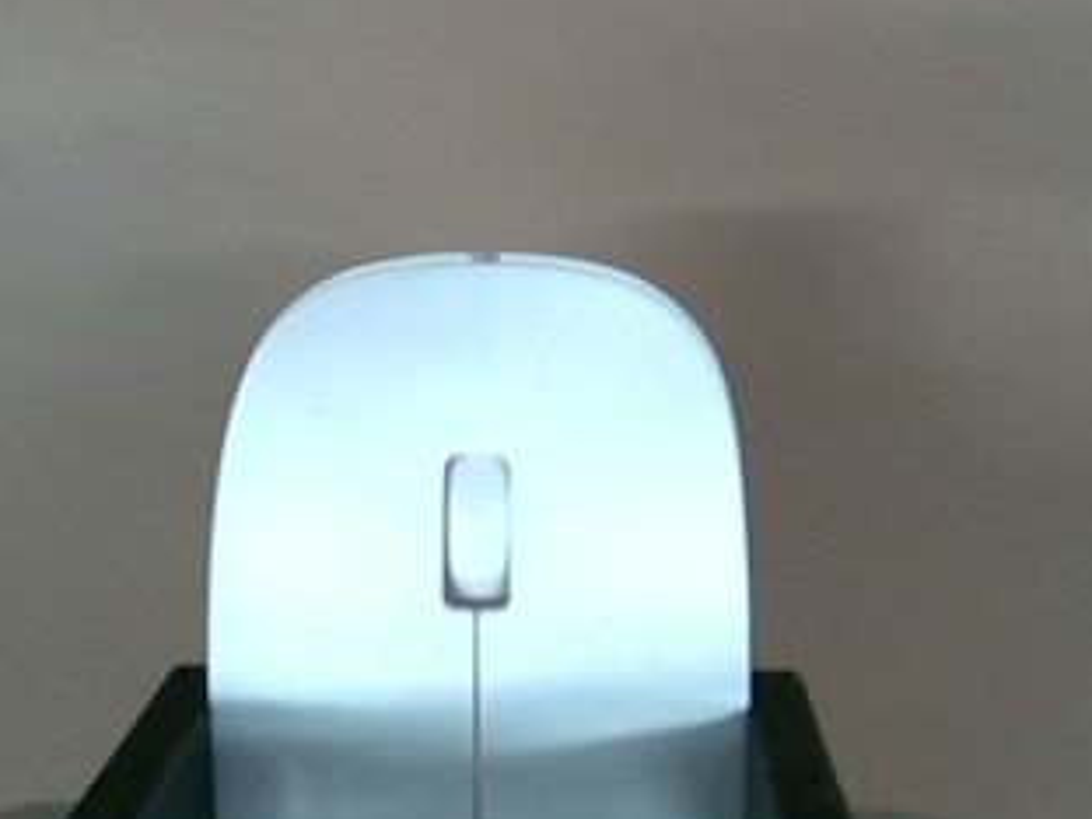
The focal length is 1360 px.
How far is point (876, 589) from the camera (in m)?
0.232
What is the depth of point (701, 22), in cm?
22.4
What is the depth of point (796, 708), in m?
0.149
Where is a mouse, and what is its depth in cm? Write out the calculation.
Pixel: (481, 551)
Edge pixels: (208, 672), (747, 672)
Span in pixels = 747 − 208 = 539 px
Physical span ≈ 5.8 cm
Depth = focal length × physical span / span in pixels = 1360 × 5.8 / 539 = 14.6 cm
